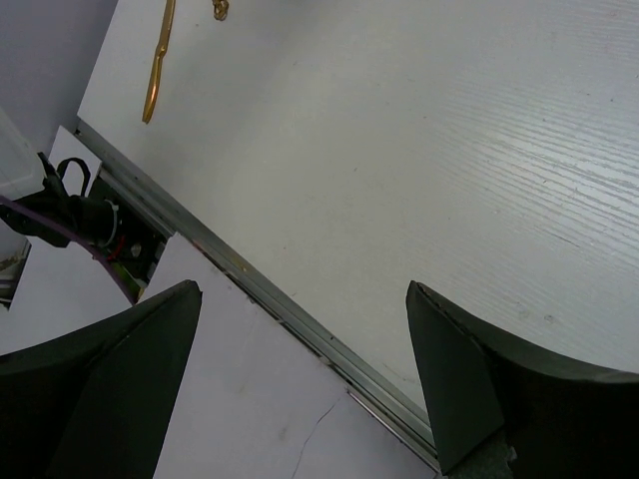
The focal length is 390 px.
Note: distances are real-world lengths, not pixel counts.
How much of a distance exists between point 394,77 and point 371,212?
0.387 ft

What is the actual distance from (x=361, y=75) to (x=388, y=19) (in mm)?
52

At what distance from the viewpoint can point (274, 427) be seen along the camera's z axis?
0.36m

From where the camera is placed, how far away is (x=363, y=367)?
32.3 centimetres

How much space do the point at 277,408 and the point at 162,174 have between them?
0.34 m

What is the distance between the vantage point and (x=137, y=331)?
9.6 centimetres

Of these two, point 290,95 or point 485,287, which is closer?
point 485,287

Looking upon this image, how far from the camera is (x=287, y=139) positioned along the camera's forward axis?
15.69 inches

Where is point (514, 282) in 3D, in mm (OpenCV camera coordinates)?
(133, 26, 266)

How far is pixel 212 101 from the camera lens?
1.556 feet

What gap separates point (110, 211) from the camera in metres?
0.53

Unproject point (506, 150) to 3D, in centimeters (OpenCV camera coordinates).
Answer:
(13.4, -6.8, 27.8)

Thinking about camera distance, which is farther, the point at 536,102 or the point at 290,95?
the point at 290,95

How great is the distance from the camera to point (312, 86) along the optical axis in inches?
15.22

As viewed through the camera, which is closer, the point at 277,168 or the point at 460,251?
the point at 460,251

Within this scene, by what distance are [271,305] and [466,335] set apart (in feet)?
1.01

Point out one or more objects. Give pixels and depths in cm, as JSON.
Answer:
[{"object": "slim gold utensil", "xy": [158, 60], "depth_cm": 55.1}]

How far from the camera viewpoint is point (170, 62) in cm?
53.6
